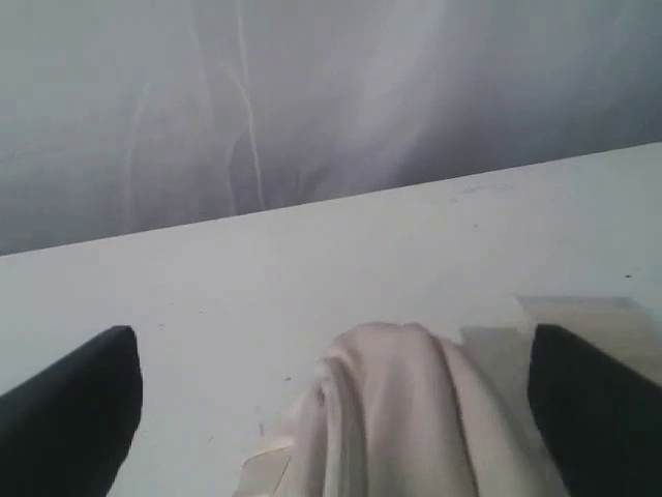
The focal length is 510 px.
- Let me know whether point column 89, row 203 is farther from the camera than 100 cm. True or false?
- false
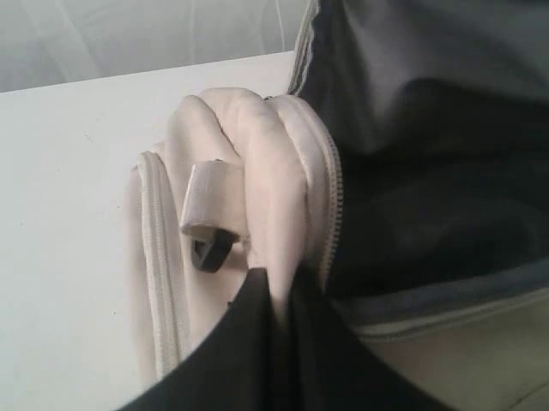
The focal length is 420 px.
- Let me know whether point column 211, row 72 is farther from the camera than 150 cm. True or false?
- false
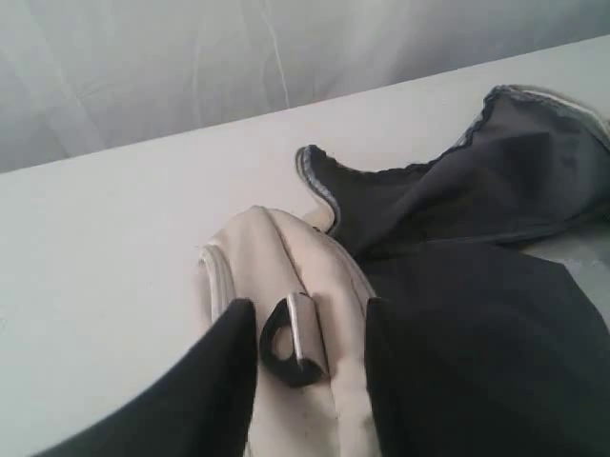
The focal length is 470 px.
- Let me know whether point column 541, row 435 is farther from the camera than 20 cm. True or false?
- false
